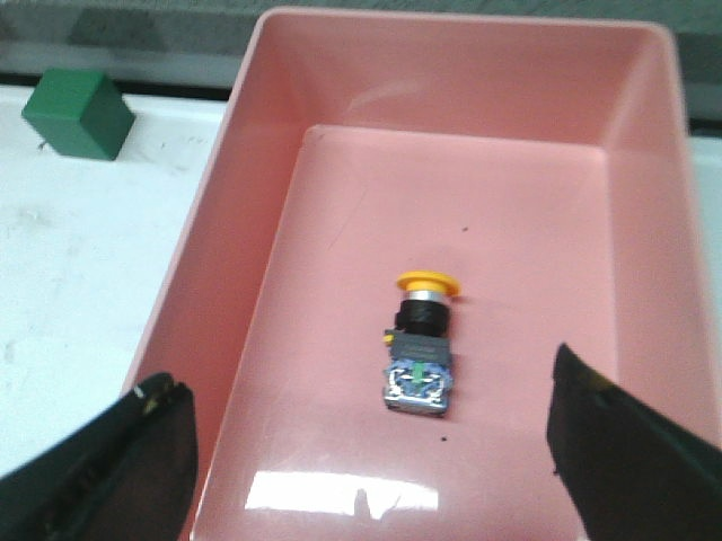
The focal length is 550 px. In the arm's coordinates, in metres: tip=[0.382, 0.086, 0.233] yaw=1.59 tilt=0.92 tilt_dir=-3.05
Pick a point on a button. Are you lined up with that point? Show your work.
Button: pixel (422, 337)
Going straight down, the gripper lands at: (409, 525)
Error right in the picture: about 0.014 m
Error up in the picture: about 0.089 m
Picture right, in the arm's axes = (cos(yaw), sin(yaw)) = (cos(1.59), sin(1.59)) = (-0.019, 1.000)
Picture up, in the arm's axes = (-sin(yaw), cos(yaw)) = (-1.000, -0.019)
Move = error right * picture right + error up * picture up = 0.014 * (-0.019, 1.000) + 0.089 * (-1.000, -0.019) = (-0.089, 0.012) m
Goal = tip + move = (0.382, 0.086) + (-0.089, 0.012) = (0.293, 0.098) m
Length of the move = sqrt((-0.089)^2 + 0.012^2) = 0.090 m
Lined up (within 0.02 m)? 0.090 >= 0.02, so no
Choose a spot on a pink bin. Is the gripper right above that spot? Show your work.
Pink bin: pixel (226, 260)
Going straight down, the gripper lands at: (409, 525)
Error right in the picture: about -0.092 m
Error up in the picture: about 0.128 m
Picture right, in the arm's axes = (cos(yaw), sin(yaw)) = (cos(1.59), sin(1.59)) = (-0.019, 1.000)
Picture up, in the arm's axes = (-sin(yaw), cos(yaw)) = (-1.000, -0.019)
Move = error right * picture right + error up * picture up = -0.092 * (-0.019, 1.000) + 0.128 * (-1.000, -0.019) = (-0.126, -0.094) m
Goal = tip + move = (0.382, 0.086) + (-0.126, -0.094) = (0.256, -0.008) m
Length of the move = sqrt((-0.126)^2 + (-0.094)^2) = 0.157 m
Lined up (within 0.02 m)? 0.157 >= 0.02, so no
